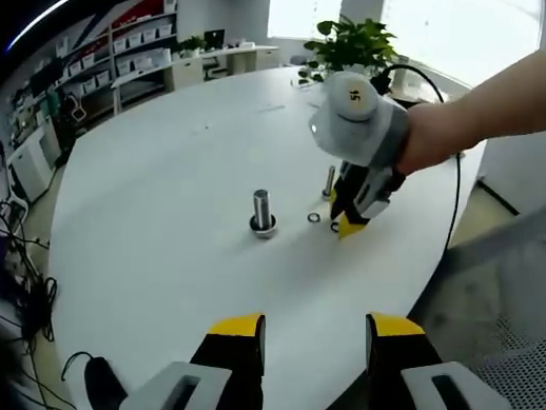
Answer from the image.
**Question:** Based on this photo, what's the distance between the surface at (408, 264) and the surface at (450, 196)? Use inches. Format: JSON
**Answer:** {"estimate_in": 9.0}

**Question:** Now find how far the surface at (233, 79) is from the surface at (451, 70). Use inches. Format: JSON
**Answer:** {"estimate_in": 92.9}

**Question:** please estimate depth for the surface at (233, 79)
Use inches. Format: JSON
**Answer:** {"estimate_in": 38.9}

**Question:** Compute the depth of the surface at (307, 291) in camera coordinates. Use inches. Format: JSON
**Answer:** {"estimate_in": 9.5}

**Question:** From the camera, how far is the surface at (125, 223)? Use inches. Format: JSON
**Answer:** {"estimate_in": 12.9}

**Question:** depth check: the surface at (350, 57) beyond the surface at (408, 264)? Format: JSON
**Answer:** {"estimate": true}

